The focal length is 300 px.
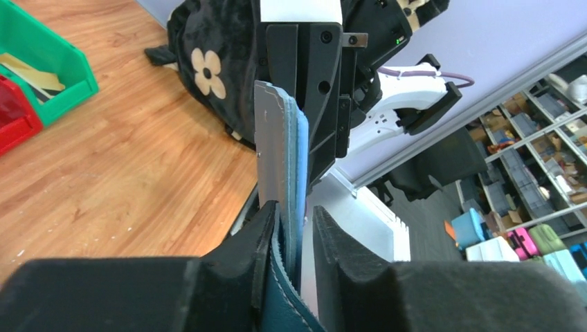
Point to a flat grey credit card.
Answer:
[268,145]

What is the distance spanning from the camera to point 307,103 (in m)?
0.198

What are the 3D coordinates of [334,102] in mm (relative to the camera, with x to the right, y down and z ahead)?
(26, -48, 217)

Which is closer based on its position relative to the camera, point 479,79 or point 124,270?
point 124,270

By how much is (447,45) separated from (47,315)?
0.833 meters

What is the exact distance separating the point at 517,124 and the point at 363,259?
20.581ft

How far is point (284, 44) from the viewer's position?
0.659 feet

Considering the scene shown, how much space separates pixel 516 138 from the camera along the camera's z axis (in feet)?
16.260

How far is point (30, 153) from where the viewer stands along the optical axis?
422mm

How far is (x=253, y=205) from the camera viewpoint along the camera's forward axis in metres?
0.659

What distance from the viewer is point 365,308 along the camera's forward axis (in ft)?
0.141

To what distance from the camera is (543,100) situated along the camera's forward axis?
5.016m

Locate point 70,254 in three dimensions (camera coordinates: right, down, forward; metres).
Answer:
(-0.304, 0.114, 0.392)

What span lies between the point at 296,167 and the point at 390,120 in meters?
0.467

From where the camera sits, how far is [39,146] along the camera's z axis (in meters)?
0.434

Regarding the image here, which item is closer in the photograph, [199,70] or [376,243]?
[199,70]

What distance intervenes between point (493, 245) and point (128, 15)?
3987 millimetres

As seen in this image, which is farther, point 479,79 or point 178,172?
point 479,79
